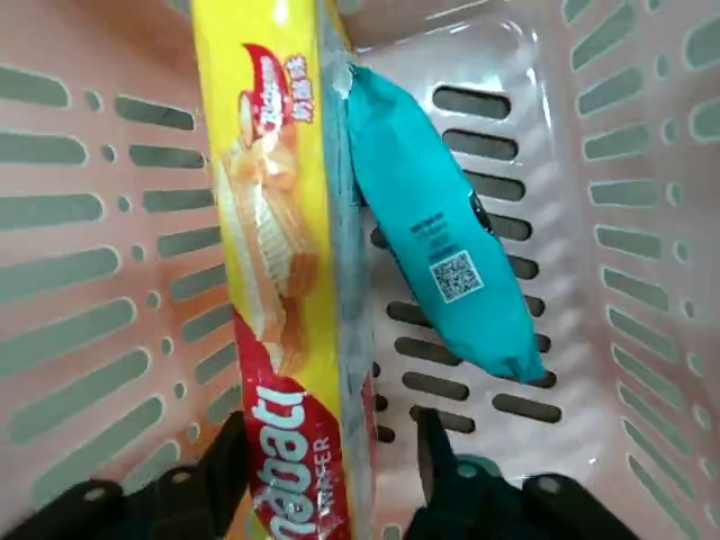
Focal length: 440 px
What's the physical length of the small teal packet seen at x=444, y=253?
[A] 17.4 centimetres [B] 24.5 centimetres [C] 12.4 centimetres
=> C
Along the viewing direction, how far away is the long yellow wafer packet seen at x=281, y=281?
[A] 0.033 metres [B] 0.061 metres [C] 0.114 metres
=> C
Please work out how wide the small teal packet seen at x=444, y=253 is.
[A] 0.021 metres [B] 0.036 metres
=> B
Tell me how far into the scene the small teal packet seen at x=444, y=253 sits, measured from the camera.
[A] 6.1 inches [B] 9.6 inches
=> A
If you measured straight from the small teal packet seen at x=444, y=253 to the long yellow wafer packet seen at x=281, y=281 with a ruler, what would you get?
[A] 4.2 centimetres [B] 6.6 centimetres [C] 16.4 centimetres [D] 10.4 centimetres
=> B
